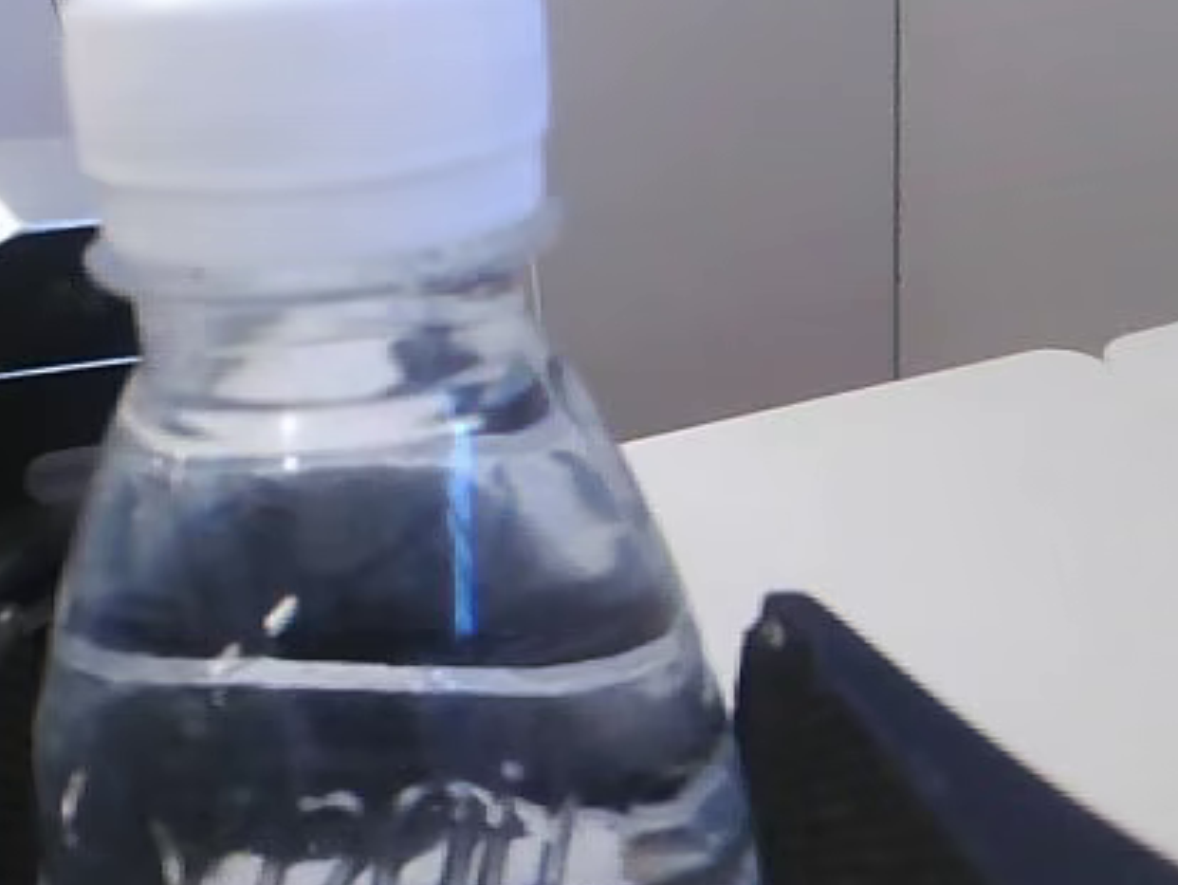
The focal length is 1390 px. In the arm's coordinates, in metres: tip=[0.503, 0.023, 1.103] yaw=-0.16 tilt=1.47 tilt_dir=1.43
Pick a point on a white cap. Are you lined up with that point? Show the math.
White cap: at (308, 66)
Spot straight below the gripper: (379, 640)
Error right in the picture ≈ 0.001 m
Error up in the picture ≈ -0.001 m
Picture right, in the arm's axes = (cos(yaw), sin(yaw)) = (cos(-0.16), sin(-0.16)) = (0.987, -0.159)
Picture up, in the arm's axes = (-sin(yaw), cos(yaw)) = (0.159, 0.987)
Move = error right · picture right + error up · picture up = 0.001 · (0.987, -0.159) + (-0.001) · (0.159, 0.987) = (0.001, -0.001) m
Target = tip + move = (0.503, 0.023) + (0.001, -0.001) = (0.504, 0.022) m
Length of the move = √(0.001² + (-0.001)²) = 0.001 m
Lined up (within 0.02 m)? 0.001 < 0.02, so yes
